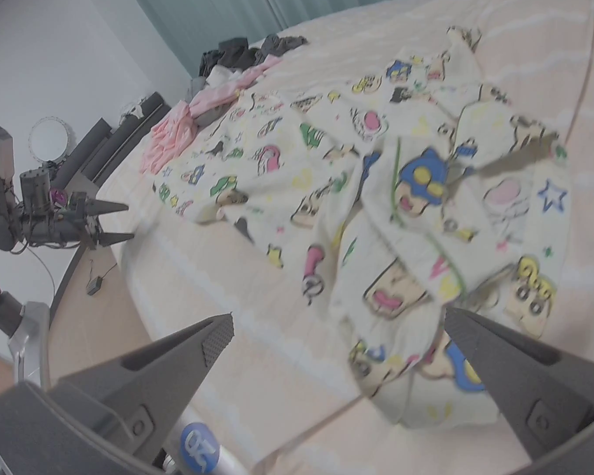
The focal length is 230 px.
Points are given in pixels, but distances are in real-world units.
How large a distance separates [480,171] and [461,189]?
24mm

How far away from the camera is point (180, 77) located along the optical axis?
2.13m

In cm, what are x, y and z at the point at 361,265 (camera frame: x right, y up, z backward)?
(3.9, -1.8, -13.6)

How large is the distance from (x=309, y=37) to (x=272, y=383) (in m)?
1.02

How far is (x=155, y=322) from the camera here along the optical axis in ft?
0.86

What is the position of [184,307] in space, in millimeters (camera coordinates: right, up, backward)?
(-127, -80, -245)

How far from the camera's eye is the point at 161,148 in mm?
599

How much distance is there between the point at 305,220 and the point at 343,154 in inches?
3.59

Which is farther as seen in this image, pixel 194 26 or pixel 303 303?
pixel 194 26

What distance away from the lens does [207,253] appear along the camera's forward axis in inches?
10.60

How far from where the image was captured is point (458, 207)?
0.14m

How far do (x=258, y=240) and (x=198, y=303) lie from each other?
0.343ft

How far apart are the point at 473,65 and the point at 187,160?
48.9 centimetres

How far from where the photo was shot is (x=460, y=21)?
230mm

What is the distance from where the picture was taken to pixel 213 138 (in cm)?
41.7

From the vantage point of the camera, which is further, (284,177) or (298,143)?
(298,143)

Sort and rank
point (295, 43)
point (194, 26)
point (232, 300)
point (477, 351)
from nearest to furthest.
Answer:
point (477, 351)
point (232, 300)
point (295, 43)
point (194, 26)

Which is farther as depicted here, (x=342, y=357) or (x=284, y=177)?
(x=284, y=177)

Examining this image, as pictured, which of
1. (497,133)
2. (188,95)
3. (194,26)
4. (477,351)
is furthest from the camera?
(194,26)

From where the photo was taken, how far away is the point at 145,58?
5.794 ft

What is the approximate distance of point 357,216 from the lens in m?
0.15

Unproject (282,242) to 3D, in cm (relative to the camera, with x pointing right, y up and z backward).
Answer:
(-1.2, -0.4, -18.6)

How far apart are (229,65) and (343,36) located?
384 millimetres
